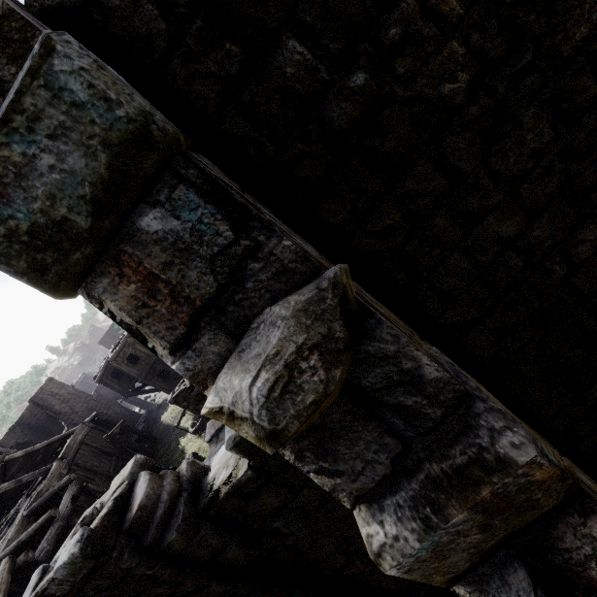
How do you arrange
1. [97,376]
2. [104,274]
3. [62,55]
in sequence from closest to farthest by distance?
[62,55], [104,274], [97,376]

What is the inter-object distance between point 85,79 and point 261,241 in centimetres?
76

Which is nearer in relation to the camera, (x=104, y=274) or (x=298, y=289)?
(x=298, y=289)

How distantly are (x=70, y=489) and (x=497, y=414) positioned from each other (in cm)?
2007

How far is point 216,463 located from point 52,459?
84.4 feet

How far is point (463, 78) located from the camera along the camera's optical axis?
2474 millimetres

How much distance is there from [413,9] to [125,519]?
5863 mm

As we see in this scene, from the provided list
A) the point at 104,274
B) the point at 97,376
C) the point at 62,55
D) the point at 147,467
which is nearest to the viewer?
the point at 62,55

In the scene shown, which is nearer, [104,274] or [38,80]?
[38,80]

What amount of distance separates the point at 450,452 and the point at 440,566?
477 mm

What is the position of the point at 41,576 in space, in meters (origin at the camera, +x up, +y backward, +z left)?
(-3.39, -3.85, 3.15)

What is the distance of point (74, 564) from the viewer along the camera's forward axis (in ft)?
11.0

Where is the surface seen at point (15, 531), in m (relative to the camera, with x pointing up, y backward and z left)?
(-10.47, -14.13, 12.76)

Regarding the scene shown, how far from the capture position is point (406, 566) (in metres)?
1.23

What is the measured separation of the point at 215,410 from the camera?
4.00 feet

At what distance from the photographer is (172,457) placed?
2269 cm

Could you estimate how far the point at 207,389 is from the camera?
133cm

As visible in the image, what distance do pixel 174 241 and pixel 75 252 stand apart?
369 mm

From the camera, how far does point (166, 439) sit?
2676 cm

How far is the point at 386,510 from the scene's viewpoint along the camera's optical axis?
1311mm

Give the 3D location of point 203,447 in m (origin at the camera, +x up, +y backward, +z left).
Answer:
(-9.43, -19.87, 6.06)

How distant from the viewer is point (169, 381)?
27190 mm

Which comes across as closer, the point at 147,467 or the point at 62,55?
the point at 62,55
